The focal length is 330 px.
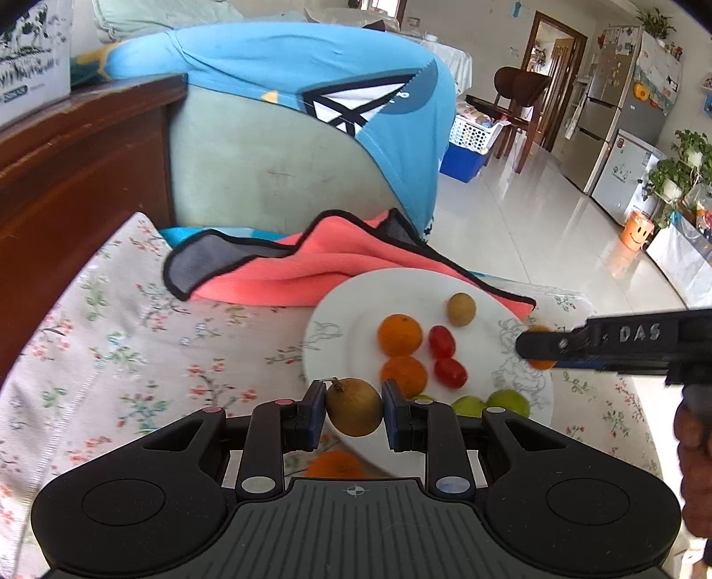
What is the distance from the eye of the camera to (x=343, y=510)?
0.052 m

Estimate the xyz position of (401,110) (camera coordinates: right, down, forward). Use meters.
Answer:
(0.042, -0.190, 0.277)

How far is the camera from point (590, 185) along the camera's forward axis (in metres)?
2.295

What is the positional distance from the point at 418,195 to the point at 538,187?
7.397 feet

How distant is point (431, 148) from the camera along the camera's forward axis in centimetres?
30.5

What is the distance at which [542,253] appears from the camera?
1.223 metres

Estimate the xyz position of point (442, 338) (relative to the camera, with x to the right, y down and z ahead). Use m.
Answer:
(0.066, 0.023, 0.251)

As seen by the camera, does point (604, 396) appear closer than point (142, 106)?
No

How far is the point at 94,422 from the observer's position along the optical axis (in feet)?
0.540

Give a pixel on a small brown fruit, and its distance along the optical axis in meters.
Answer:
(355, 406), 0.132 meters

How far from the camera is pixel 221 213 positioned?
0.372m

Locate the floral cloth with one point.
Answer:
[111, 348]

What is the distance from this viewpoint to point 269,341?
25.0cm

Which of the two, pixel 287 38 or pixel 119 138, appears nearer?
pixel 119 138

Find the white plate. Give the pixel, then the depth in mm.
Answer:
[338, 321], 258 mm

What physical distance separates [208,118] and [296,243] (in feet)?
0.588

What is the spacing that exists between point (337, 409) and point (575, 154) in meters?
3.567

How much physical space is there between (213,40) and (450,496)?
1.318 ft

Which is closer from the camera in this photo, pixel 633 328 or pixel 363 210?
pixel 633 328

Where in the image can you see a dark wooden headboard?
(67, 169)

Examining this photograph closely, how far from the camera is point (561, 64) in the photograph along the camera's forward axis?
10.319ft
